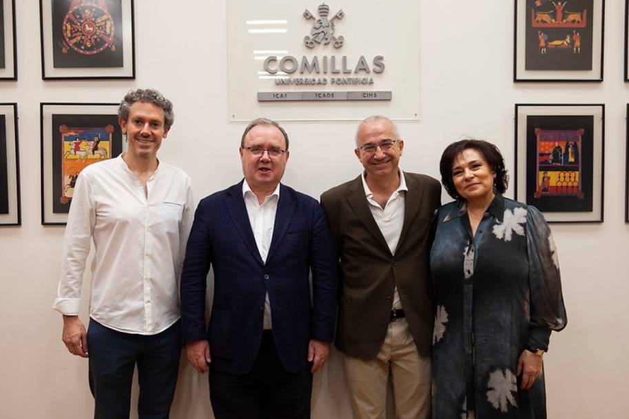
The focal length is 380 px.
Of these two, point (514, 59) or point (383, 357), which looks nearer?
point (383, 357)

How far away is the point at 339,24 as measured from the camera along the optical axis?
207 centimetres

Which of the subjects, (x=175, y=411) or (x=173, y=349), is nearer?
(x=173, y=349)

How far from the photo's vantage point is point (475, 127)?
2.11 meters

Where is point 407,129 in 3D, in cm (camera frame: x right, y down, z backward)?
(51, -44, -210)

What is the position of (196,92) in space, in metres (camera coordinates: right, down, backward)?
(-0.64, -0.64, -2.06)

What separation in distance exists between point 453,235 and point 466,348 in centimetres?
46

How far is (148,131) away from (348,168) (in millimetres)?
1012

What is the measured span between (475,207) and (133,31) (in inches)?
77.0

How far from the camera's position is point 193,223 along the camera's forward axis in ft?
5.66

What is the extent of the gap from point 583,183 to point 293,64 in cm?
174

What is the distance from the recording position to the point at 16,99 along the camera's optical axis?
2056 millimetres

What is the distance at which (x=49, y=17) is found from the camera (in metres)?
2.04

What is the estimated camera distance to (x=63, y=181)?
6.74 ft

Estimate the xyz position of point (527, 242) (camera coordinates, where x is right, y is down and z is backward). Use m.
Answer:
(0.86, 0.13, -1.54)

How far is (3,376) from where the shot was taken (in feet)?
6.82

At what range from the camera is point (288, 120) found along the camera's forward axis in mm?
2083

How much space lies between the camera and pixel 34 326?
2088mm

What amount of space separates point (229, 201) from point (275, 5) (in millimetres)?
1128

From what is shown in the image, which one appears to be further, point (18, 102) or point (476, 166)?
point (18, 102)

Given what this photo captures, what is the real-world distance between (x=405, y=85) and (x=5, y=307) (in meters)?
2.49
